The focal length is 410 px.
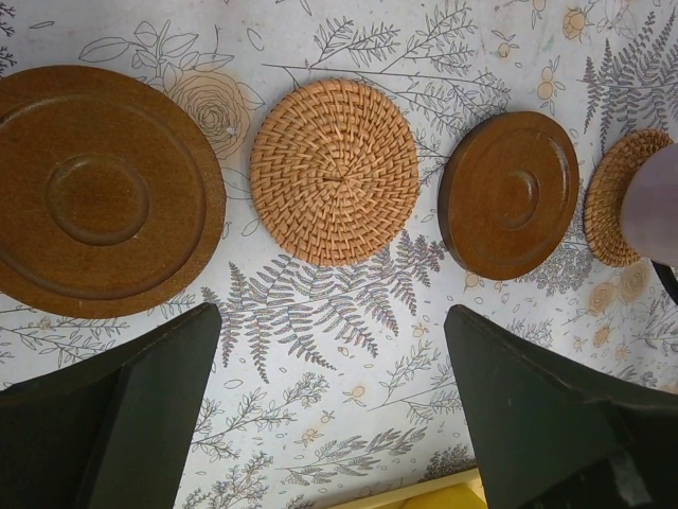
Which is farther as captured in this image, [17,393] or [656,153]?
[656,153]

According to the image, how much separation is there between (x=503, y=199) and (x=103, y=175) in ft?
0.752

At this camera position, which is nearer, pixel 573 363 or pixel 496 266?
pixel 573 363

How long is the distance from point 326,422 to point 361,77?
0.689 feet

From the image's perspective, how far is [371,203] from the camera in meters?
0.234

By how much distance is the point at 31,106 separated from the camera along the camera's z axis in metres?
0.161

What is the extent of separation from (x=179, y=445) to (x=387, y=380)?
18.5cm

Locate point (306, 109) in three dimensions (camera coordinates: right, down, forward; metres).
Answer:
(-0.018, -0.075, 0.205)

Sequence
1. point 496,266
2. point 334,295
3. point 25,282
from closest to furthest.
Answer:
point 25,282 < point 334,295 < point 496,266

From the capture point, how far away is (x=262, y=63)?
0.650 ft

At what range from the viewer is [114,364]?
8.9 cm

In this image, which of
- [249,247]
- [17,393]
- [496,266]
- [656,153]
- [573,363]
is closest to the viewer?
[17,393]

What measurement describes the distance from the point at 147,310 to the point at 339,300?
10.5 centimetres

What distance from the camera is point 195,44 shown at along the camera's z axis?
0.185 m

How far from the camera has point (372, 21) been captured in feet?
0.698

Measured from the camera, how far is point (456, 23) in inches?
9.07

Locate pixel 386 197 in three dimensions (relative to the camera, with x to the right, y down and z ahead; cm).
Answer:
(2.5, -3.6, 23.6)

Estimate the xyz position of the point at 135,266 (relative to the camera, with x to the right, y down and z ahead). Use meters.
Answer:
(-0.097, 0.003, 0.192)

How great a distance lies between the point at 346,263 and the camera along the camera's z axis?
0.238 meters

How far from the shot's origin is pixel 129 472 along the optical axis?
8.6 centimetres

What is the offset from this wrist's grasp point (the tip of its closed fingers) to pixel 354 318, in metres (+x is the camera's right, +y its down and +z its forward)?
(0.011, 0.017, 0.107)

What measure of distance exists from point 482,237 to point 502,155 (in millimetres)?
52

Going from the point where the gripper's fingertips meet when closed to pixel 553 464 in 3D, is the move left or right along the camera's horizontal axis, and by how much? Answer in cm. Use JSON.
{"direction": "right", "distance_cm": 4.3}

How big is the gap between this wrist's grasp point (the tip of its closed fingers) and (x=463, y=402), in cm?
5.3

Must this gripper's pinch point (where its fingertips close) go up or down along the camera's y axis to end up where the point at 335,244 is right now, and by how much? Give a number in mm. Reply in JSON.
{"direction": "up", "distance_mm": 28}

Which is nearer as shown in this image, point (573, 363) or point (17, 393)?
point (17, 393)

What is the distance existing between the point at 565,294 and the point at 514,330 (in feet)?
0.177
